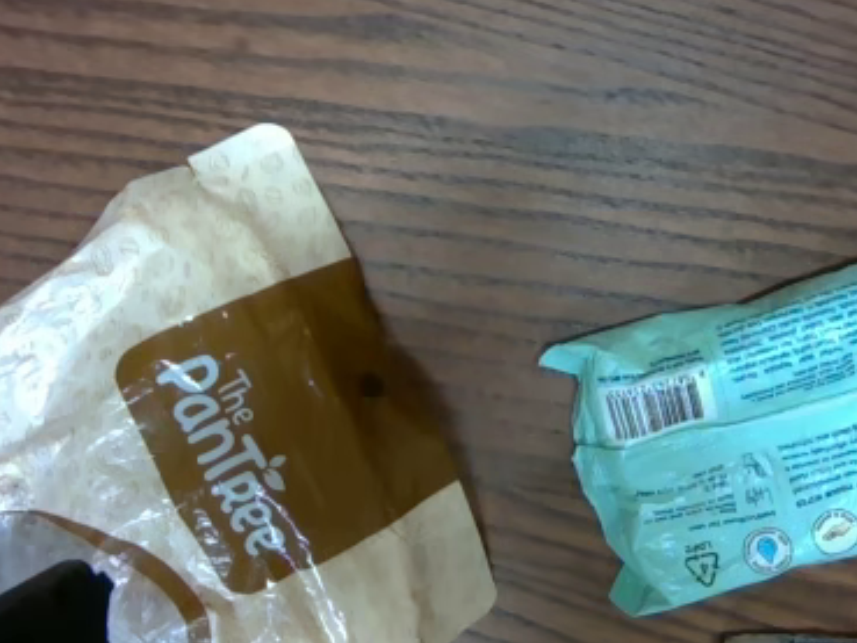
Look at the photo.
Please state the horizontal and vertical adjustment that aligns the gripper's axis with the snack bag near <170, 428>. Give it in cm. 8.1 cm left; 2.6 cm down
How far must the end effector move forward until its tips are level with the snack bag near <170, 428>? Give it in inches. 3.2 in
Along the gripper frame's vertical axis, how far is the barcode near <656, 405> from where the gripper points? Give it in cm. 2.7 cm down
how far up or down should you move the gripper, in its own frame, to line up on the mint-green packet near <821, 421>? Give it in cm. 3.1 cm down
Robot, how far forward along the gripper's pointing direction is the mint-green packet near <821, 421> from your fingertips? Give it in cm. 9.5 cm
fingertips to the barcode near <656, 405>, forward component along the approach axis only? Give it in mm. 96 mm
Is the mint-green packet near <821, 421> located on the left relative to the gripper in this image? No
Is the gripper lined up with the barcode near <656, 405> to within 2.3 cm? No
